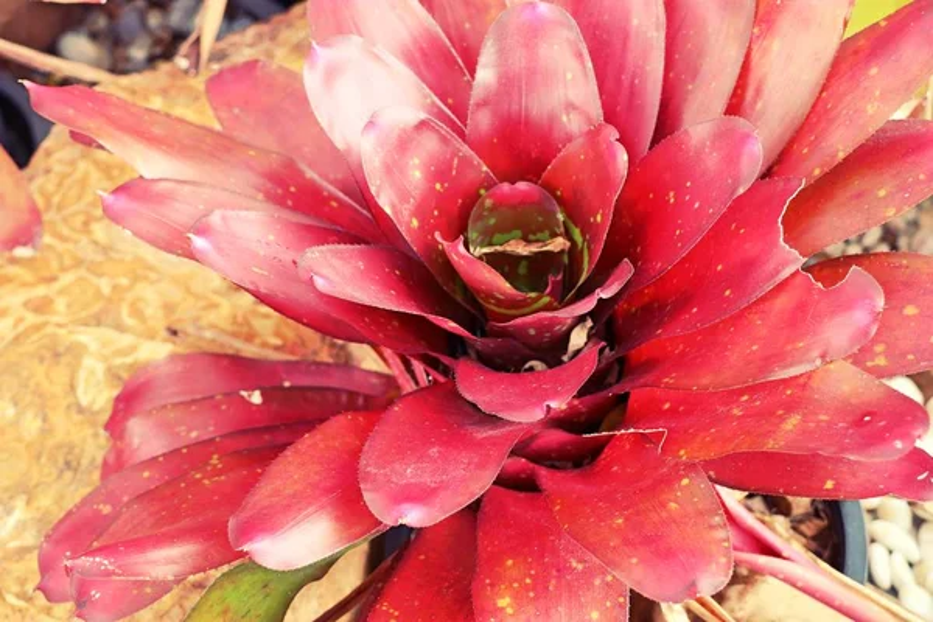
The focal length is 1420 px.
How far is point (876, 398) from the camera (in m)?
0.571
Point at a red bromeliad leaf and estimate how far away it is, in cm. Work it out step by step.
Pixel: (195, 153)
Edges: (27, 84), (375, 230)
Span in the image = √((375 - 27)² + (230 - 84)²) = 377 px
True span ≈ 18.0 cm
Distance = focal length · true span / span in the image = 1420 · 18.0 / 377 = 67.8 cm
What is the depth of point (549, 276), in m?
0.645
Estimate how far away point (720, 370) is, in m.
0.585
